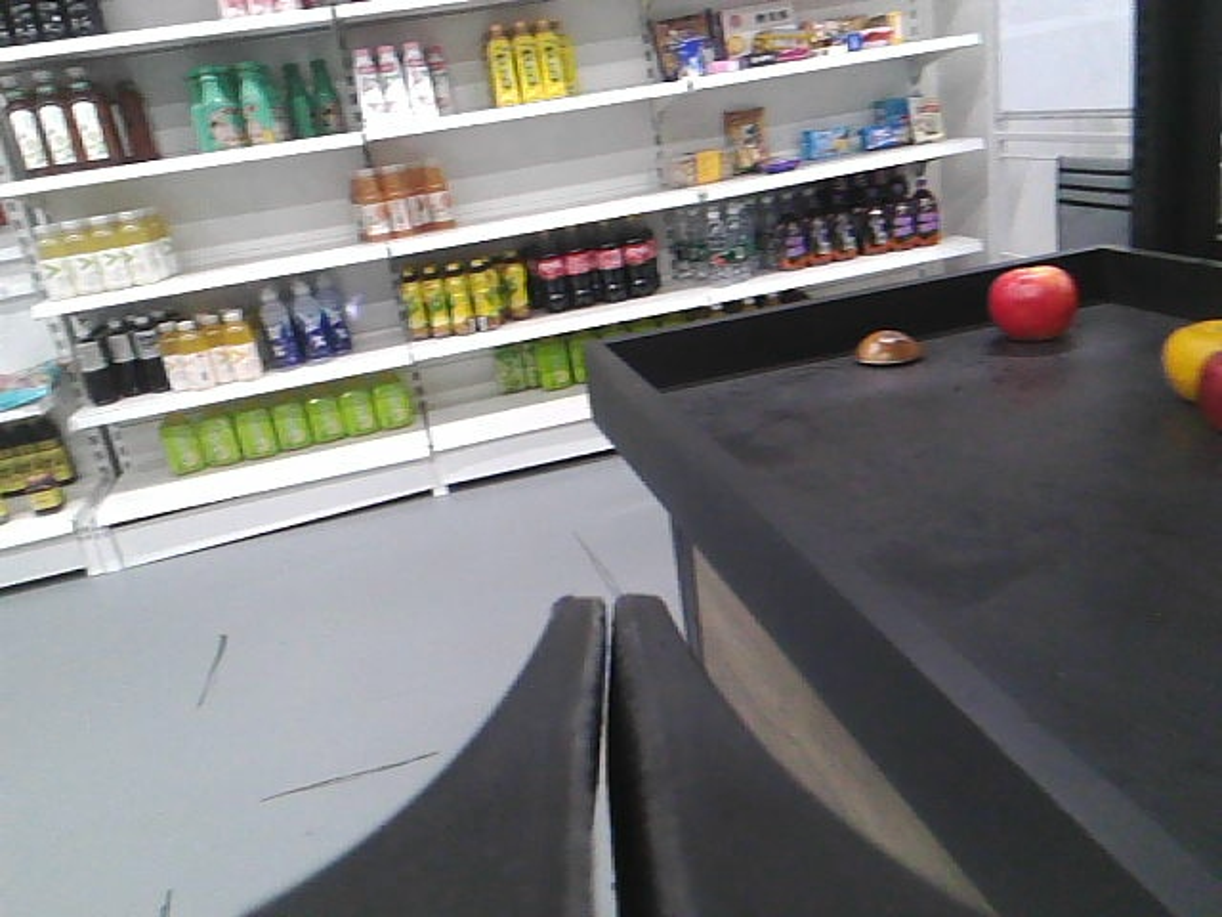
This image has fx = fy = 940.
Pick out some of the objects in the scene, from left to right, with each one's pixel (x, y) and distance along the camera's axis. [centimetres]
- white shelf: [140, 493], 266.8 cm
- green bottle: [300, 106], 263.0 cm
- green bottle: [329, 117], 267.9 cm
- white shelf: [348, 140], 249.5 cm
- white shelf: [352, 255], 260.7 cm
- yellow bottle: [503, 77], 260.1 cm
- white shelf: [503, 417], 284.7 cm
- yellow bottle: [524, 44], 259.0 cm
- yellow bottle: [550, 54], 261.7 cm
- dark soda bottle: [610, 260], 284.7 cm
- brown round object: [890, 346], 112.2 cm
- red apple: [1033, 302], 110.5 cm
- yellow fruit: [1184, 352], 88.7 cm
- red apple: [1209, 390], 82.9 cm

